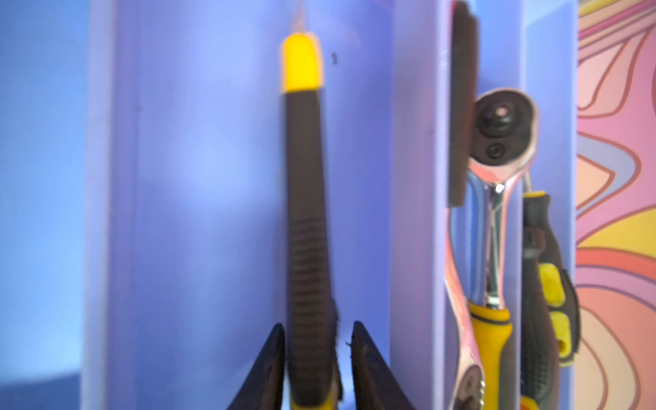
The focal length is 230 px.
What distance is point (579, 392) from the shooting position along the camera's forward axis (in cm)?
29.0

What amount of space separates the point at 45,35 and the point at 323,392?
203 millimetres

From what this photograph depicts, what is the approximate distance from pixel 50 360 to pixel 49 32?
0.16 meters

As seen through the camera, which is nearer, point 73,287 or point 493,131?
point 493,131

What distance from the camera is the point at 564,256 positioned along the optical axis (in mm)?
128

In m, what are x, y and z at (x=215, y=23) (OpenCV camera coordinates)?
(-0.038, -0.065, 0.088)

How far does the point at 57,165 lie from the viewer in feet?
0.39

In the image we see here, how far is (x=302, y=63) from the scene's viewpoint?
78 mm

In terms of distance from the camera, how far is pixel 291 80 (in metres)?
0.08

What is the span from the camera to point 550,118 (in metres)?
0.13

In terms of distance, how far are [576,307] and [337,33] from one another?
17.3 centimetres

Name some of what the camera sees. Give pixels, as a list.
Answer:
- black-and-yellow handle (306, 213)

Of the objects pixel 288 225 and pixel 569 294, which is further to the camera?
pixel 569 294

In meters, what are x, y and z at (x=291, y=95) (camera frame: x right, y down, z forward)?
(-0.008, -0.035, 0.079)

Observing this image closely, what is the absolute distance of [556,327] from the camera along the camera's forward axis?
0.11 metres

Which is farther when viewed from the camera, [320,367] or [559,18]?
[559,18]

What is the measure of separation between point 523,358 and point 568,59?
14.6 centimetres

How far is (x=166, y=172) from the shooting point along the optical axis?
81 mm
